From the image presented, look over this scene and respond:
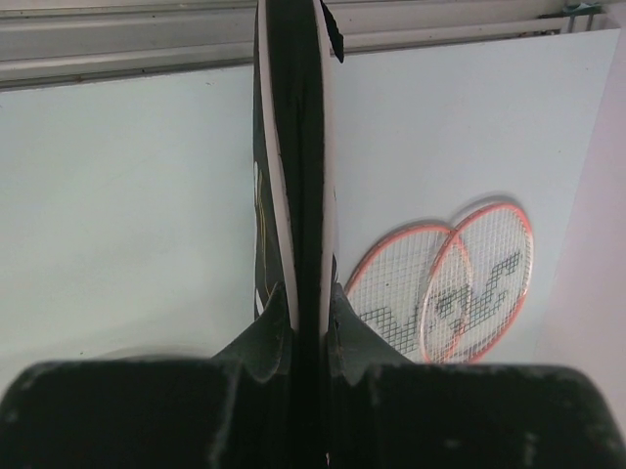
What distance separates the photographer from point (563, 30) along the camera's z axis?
395 mm

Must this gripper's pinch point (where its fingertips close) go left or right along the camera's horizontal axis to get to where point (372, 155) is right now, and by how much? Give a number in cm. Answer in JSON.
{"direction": "right", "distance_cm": 5.3}

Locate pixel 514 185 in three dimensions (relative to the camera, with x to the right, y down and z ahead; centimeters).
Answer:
(23.4, -6.2, 44.8)

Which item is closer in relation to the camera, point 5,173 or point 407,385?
point 407,385

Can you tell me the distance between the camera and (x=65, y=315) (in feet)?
0.963

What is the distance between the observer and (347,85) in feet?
1.030

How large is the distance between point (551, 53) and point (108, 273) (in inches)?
18.42

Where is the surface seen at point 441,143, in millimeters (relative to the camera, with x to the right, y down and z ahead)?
(124, -94, 378)

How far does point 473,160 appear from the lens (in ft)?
1.330

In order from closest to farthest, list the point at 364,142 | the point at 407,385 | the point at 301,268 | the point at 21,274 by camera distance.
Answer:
1. the point at 407,385
2. the point at 301,268
3. the point at 21,274
4. the point at 364,142

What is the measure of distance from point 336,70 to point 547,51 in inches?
9.45

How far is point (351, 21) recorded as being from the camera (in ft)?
1.008

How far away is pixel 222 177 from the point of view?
0.989 ft

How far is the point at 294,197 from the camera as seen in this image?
0.097 meters

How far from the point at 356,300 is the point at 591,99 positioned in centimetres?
36.1

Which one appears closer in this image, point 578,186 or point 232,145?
point 232,145

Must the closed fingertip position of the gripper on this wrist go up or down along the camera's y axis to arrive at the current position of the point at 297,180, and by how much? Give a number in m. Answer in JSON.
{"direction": "up", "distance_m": 0.032}

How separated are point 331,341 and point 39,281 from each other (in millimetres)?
278

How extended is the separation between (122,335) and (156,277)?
0.199 ft

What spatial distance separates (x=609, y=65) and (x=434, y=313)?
0.347 m

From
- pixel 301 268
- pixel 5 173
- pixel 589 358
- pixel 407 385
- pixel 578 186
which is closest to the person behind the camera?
pixel 407 385

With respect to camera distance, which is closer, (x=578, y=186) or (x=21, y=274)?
(x=21, y=274)

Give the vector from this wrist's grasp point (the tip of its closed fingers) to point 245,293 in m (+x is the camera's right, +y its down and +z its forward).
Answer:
(-0.064, 0.034, 0.204)

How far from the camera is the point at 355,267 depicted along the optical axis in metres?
0.396

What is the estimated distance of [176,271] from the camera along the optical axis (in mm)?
317

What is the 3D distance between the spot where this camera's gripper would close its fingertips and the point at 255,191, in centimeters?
18.0

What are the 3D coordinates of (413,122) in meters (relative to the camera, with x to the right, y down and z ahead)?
(0.090, -0.107, 0.355)
